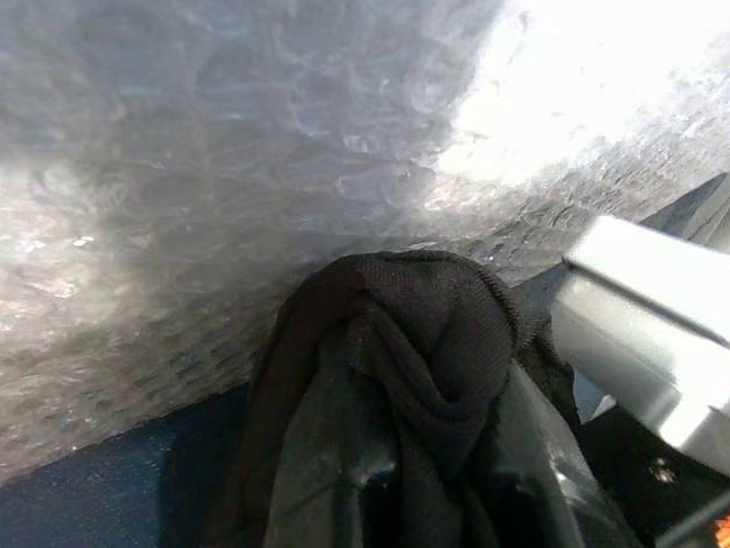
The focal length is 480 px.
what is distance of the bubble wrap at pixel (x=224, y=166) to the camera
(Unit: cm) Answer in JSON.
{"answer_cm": 6.4}
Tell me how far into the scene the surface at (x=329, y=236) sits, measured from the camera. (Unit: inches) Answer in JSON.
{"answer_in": 3.3}
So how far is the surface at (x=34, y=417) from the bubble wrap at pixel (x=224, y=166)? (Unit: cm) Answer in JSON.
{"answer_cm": 6.3}
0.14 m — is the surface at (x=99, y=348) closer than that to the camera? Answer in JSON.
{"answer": true}
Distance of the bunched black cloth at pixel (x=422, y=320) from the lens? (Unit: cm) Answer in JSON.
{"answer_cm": 6.8}
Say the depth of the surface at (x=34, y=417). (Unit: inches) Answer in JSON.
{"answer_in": 3.5}
